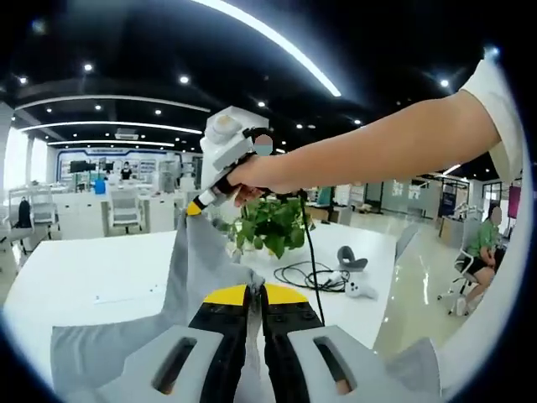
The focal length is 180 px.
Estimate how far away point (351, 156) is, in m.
0.176
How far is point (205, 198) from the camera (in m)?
0.298
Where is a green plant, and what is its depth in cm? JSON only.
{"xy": [271, 222], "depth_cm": 73.9}
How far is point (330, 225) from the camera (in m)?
1.653
